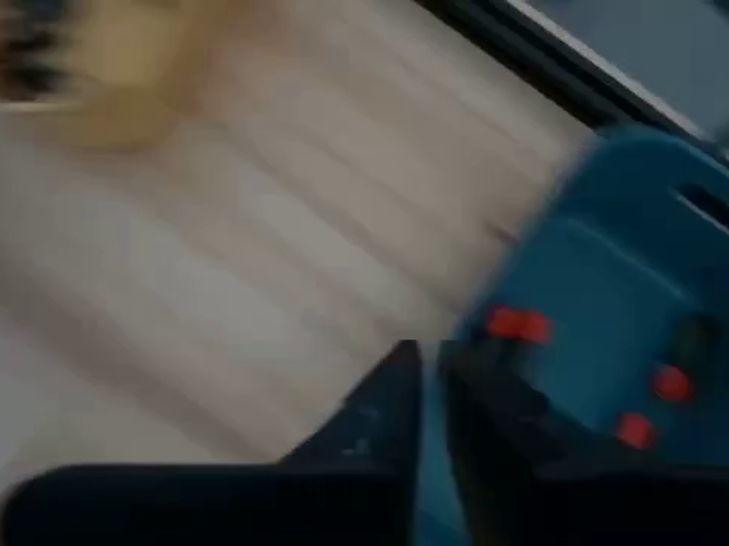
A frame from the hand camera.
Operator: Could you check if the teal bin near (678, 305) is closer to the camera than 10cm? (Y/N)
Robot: N
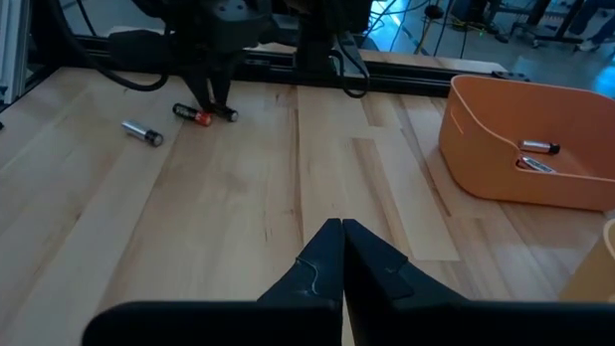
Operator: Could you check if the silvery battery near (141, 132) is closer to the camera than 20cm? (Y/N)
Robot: N
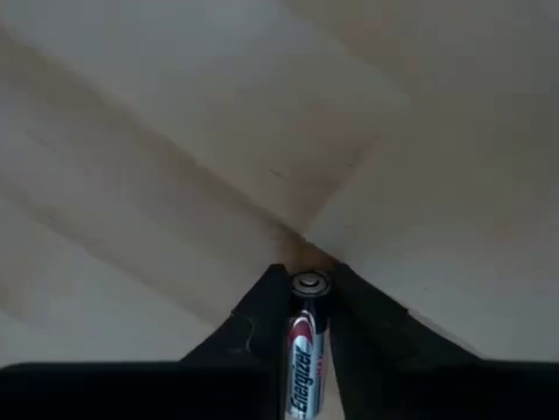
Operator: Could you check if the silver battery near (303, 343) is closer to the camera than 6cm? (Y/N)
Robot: N
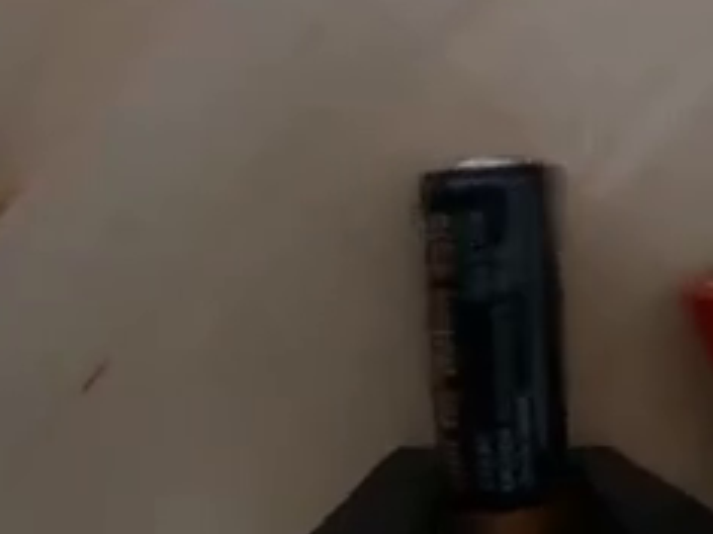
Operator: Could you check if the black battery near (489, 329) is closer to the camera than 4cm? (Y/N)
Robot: N
